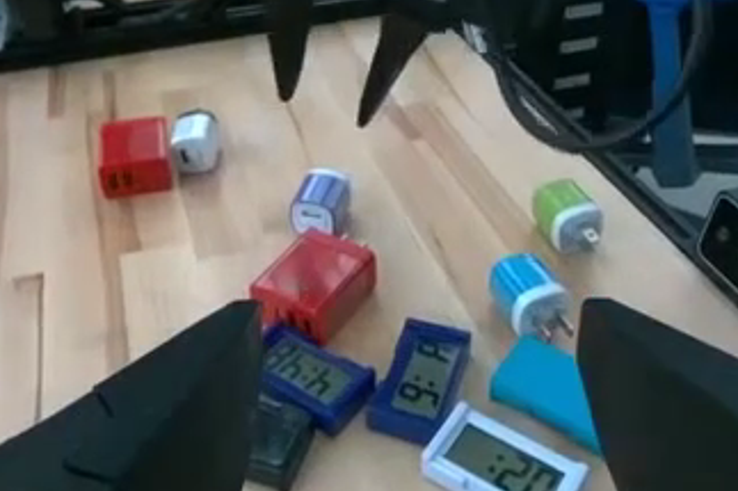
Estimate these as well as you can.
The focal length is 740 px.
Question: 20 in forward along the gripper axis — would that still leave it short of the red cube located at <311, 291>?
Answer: nope

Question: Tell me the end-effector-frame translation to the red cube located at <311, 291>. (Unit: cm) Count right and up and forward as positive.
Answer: (-3.6, -12.0, 24.4)

